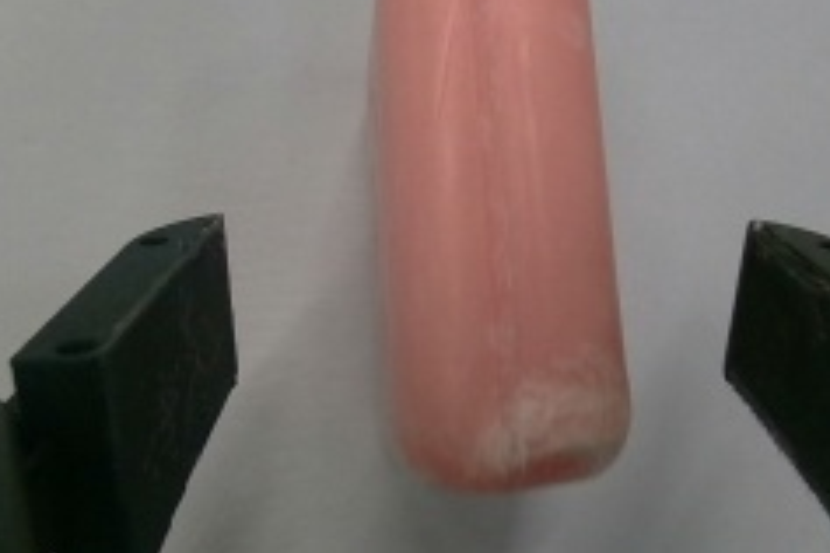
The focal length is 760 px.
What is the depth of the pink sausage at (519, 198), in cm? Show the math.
Actual span ≈ 2.9 cm
Endpoints: (383, 210), (603, 191)
Span in the image = √((603 − 383)² + (210 − 191)²) = 221 px
Depth = focal length × actual span ÷ span in the image = 760 × 2.9 ÷ 221 = 10.0 cm
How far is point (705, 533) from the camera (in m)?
0.146
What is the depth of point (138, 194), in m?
0.144
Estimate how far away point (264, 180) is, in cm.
14.8
